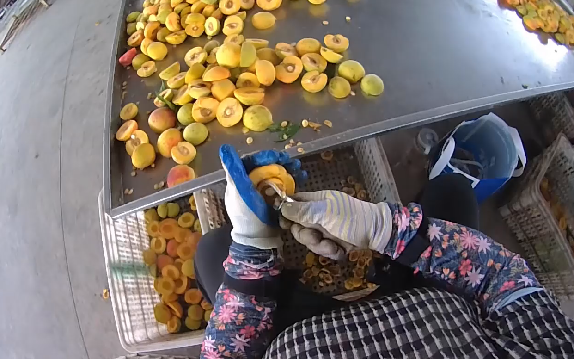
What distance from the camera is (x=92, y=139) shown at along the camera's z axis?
1.288 metres

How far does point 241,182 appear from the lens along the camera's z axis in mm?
353

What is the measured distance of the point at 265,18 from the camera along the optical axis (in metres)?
0.762

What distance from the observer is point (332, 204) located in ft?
1.097

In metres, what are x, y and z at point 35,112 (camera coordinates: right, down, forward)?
(-2.084, -0.647, 1.663)

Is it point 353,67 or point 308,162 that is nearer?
point 353,67

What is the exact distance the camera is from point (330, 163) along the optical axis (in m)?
1.045

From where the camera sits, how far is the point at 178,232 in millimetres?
972

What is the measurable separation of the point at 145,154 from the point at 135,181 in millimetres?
81

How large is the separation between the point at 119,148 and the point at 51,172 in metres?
1.191

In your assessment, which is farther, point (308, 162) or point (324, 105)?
point (308, 162)

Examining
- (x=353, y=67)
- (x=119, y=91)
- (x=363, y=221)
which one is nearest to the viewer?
(x=363, y=221)

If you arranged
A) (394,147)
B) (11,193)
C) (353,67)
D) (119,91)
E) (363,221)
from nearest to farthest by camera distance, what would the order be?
1. (363,221)
2. (353,67)
3. (119,91)
4. (394,147)
5. (11,193)

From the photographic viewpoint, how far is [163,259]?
94.9 centimetres

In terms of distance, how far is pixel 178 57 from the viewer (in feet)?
2.684

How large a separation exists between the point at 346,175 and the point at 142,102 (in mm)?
730

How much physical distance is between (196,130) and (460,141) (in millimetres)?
906

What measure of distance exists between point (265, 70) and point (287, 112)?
0.367 ft

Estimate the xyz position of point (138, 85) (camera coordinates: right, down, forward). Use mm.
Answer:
(-467, -317, 797)

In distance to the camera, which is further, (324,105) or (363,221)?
(324,105)

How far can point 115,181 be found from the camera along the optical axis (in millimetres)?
618

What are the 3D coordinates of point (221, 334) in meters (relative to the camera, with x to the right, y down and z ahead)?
(-0.084, 0.206, 0.332)

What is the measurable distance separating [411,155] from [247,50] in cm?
63.9
